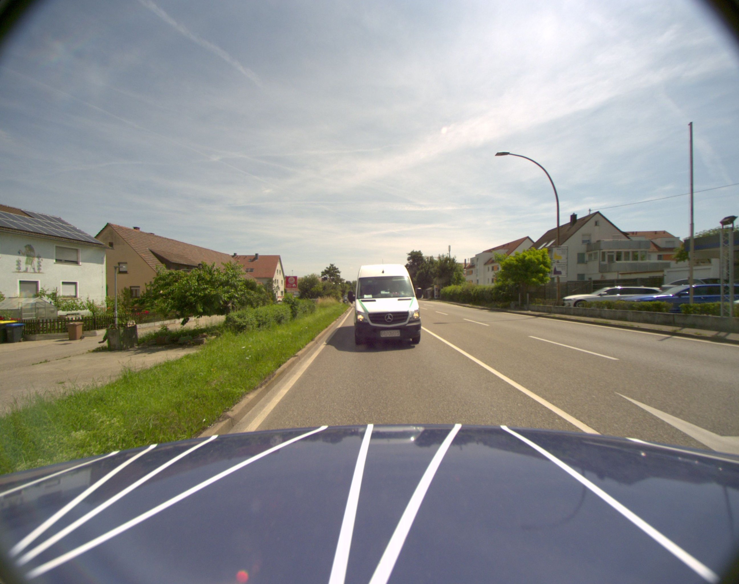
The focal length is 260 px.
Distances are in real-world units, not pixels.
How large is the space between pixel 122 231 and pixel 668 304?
46622 millimetres

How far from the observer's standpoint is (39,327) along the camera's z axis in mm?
13640

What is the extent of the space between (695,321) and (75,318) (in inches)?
1274

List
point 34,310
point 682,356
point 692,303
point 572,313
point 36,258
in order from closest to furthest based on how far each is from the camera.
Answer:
point 682,356 < point 692,303 < point 572,313 < point 34,310 < point 36,258

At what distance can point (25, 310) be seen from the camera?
15394mm

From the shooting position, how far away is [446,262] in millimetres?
54486

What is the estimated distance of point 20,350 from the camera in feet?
39.7

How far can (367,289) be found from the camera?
8.40 metres

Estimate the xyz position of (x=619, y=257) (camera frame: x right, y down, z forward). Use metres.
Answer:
(33.20, -5.00, 34.74)

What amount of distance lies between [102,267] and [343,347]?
2859 centimetres

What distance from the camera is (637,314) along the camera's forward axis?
10409 mm

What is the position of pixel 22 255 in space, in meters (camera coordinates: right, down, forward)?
(-24.50, -2.77, 18.27)

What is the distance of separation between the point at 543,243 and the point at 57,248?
5681cm

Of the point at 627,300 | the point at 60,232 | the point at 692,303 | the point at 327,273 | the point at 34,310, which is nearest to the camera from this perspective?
the point at 692,303

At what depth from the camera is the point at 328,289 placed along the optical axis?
40.8 metres

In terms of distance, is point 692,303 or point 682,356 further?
point 692,303

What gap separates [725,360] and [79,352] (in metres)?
21.0

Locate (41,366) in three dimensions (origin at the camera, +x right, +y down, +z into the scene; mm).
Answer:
(-11113, 2423, 8764)

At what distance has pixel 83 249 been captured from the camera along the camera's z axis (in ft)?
72.6

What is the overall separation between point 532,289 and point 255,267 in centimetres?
6096

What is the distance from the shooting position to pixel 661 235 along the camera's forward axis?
188 feet

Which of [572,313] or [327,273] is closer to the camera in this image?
[572,313]

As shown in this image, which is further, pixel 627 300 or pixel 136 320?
pixel 136 320
